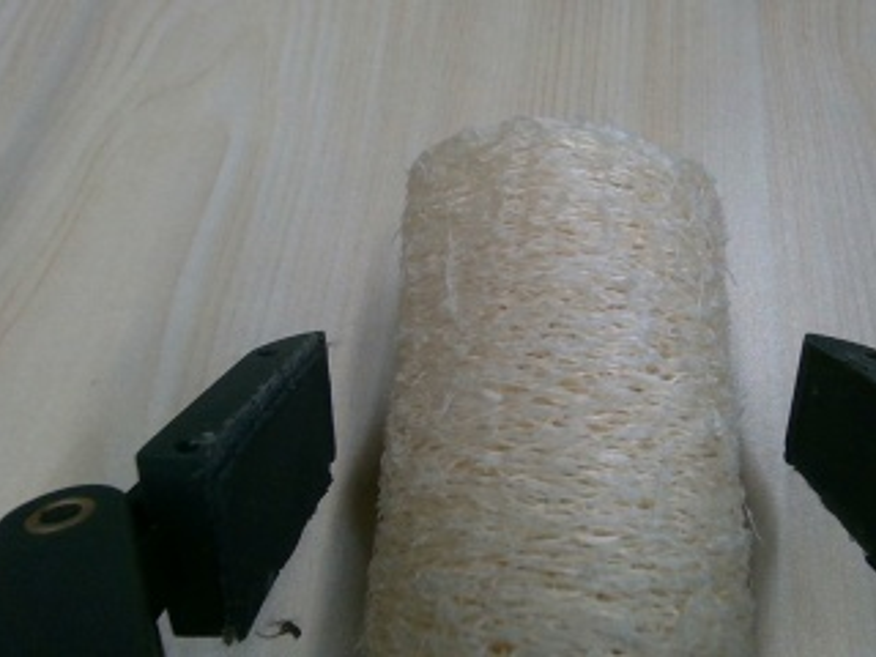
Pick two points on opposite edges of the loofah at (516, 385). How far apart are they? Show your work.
Real size ≈ 4.3 cm
Edges: (395, 385), (729, 385)
Apparent size = 729 - 395 = 334 px
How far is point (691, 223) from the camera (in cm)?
7.9
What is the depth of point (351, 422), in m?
0.11
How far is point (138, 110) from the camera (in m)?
0.14
